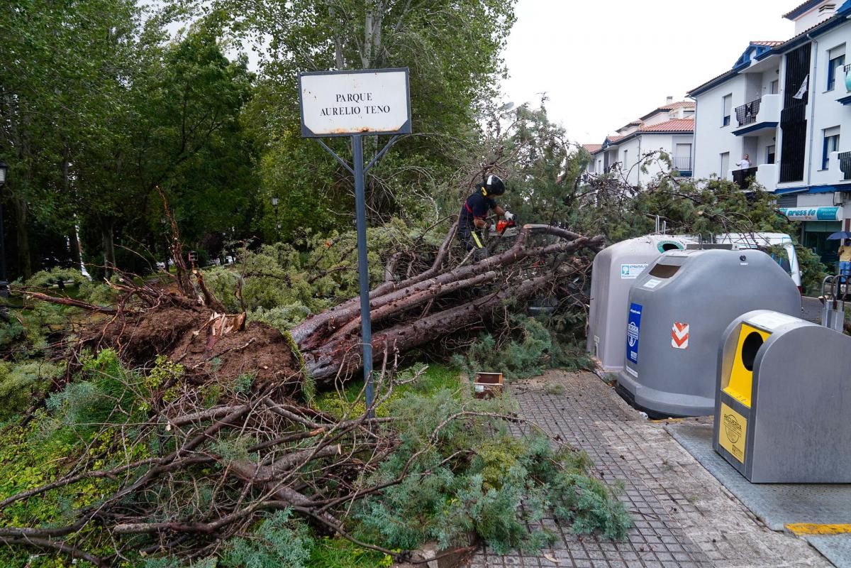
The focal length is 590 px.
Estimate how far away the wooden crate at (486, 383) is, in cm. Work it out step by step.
Opposite edges: (473, 385), (503, 385)
Real size ≈ 30.2 cm
Size in pixels = 503 − 473 = 30 px
Distance = focal length × real size / size in pixels = 590 × 30.2 / 30 = 593.9 cm
